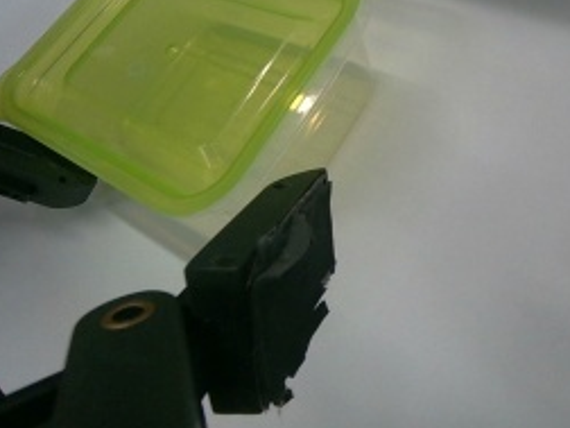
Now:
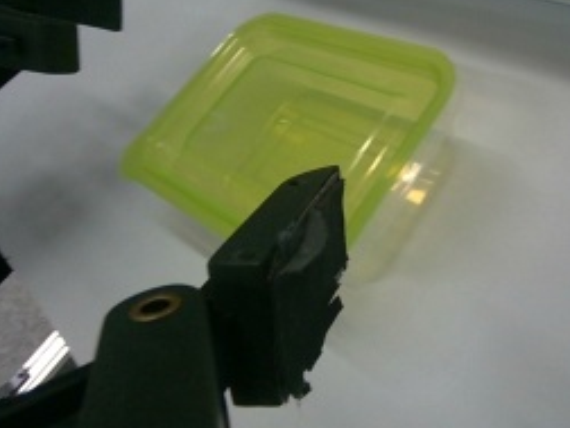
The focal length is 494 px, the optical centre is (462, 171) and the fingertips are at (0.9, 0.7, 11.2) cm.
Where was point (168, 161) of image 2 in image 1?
[50, 102]
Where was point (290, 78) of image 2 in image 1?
[186, 5]
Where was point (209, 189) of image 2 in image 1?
[104, 134]
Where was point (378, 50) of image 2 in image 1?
out of view
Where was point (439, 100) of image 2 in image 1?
[341, 22]
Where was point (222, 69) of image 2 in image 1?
out of view
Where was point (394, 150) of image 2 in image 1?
[290, 78]
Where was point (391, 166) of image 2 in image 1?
[285, 94]
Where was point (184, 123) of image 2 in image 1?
[65, 58]
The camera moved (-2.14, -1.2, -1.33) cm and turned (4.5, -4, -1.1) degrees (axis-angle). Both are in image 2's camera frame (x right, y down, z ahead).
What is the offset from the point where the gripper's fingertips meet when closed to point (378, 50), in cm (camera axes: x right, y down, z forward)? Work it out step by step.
Match in image 1: out of view, so can't triangulate
Depth by eye ≈ 22.6 cm
Right of the camera = (x − centre x) × depth ÷ focal length = (378 − 462) × 22.6 ÷ 494 = -3.8 cm
Down from the camera = (y − centre y) × depth ÷ focal length = (50 − 171) × 22.6 ÷ 494 = -5.5 cm
Offset = (right, down, depth) − fingertips = (-3.8, -5.5, 22.6) − (0.9, 0.7, 11.2) = (-4.7, -6.2, 11.4) cm
Between the fingers? no
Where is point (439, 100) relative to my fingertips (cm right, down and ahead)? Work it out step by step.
Match in image 1: (341, 22)
Lens distortion: small
Without the rotation = (341, 22) rotated by (-4.5, 4, 1.1) degrees = (381, 63)
Disparity in x = 381 − 439 = -58 px
Pixels from centre = 381 − 462 = -81 px
Depth = (focal length × move right − pixels from centre × move ahead) ÷ disparity = (494 × (-2.14) − (-81) × (-1.33)) ÷ (-58) = (-1057.16 − 107.73) ÷ (-58) = -1164.89 ÷ (-58) = 20.1 cm
Right of the camera = (x − centre x) × depth ÷ focal length = (439 − 462) × 20.1 ÷ 494 = -0.9 cm
Down from the camera = (y − centre y) × depth ÷ focal length = (100 − 171) × 20.1 ÷ 494 = -2.9 cm
Offset = (right, down, depth) − fingertips = (-0.9, -2.9, 20.1) − (0.9, 0.7, 11.2) = (-1.8, -3.6, 8.9) cm
Between the fingers? no
